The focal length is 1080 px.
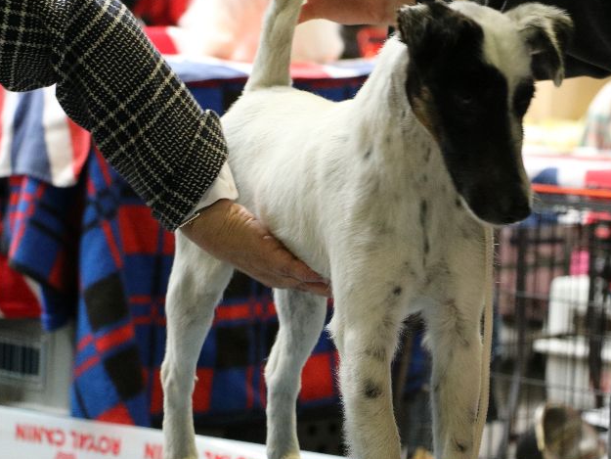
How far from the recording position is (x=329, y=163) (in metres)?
1.31

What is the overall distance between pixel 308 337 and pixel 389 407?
39cm

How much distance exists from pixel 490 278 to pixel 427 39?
316 millimetres

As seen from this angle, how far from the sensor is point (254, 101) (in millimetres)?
1613

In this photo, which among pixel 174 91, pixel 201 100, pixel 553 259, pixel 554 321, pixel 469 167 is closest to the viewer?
pixel 469 167

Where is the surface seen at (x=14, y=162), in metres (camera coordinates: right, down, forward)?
(-0.77, -0.18, 2.84)

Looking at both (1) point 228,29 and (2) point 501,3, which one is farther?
(1) point 228,29

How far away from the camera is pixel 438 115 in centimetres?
113

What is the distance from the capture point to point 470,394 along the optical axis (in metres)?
1.25

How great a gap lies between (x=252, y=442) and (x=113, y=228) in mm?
727

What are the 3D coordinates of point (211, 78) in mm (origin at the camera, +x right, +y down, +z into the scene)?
(-233, -374, 2675)

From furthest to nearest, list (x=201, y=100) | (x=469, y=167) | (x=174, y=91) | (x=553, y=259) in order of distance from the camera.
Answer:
(x=553, y=259) → (x=201, y=100) → (x=174, y=91) → (x=469, y=167)

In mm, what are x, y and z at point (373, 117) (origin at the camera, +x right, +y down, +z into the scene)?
(79, -129, 1247)

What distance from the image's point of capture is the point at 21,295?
2.95 m

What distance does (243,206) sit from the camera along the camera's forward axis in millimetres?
1484

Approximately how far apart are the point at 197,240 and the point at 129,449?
149 centimetres

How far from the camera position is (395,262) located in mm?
1217

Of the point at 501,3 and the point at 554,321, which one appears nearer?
the point at 501,3

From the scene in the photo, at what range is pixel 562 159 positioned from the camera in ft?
9.79

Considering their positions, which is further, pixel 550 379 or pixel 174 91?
pixel 550 379

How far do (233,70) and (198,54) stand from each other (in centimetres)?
37

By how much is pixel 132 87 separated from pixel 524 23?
1.60 ft

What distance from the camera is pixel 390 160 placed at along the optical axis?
3.99 ft
